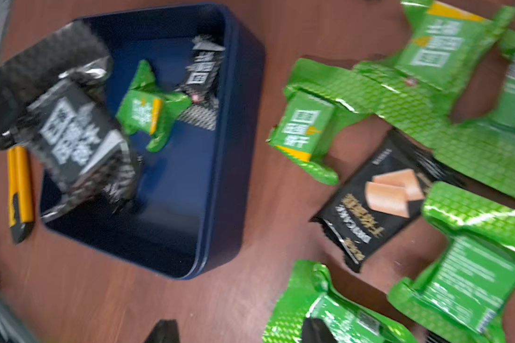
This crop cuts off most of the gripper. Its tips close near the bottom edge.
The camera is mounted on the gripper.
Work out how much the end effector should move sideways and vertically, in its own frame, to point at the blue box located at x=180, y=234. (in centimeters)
6.0 centimeters to the left / 9.1 centimeters down
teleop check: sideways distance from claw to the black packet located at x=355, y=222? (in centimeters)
6.9 centimeters to the right
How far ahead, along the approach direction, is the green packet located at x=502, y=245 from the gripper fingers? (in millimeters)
75 millimeters
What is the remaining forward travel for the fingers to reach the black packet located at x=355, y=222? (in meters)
0.104 meters
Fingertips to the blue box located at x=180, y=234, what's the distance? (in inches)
7.7 inches
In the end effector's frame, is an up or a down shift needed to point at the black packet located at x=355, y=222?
down
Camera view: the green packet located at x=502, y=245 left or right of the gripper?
right
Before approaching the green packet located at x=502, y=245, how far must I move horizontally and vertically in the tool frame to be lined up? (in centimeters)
14.1 centimeters to the right / 2.8 centimeters down
